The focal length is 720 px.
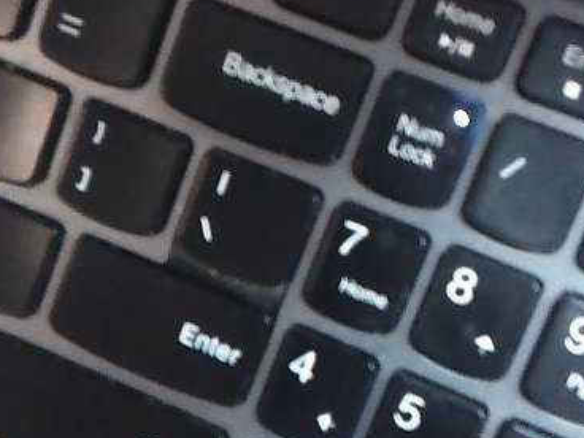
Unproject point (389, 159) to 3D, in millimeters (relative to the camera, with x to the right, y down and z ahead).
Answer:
(13, -8, 96)

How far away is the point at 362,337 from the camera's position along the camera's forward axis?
0.100 m

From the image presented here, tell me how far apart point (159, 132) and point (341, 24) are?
0.029m

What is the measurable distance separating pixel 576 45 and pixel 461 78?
0.048ft

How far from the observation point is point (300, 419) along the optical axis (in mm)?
102

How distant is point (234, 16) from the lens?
97 millimetres

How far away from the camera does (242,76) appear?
9.8cm

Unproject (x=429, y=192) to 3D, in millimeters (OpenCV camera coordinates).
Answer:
(18, -4, 96)

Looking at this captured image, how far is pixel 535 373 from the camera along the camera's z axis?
9.6 cm

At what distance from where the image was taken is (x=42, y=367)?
0.108 meters

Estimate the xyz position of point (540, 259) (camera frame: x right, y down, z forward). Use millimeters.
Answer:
(33, 5, 95)

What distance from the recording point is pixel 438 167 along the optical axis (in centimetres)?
9.5

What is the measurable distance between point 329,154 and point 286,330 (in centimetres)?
2.5

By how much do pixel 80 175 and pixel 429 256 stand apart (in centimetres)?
5.0

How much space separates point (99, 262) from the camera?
0.105 m

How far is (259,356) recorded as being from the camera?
102mm

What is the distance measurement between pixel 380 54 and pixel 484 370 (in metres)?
0.045

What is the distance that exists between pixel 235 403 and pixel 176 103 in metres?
0.043
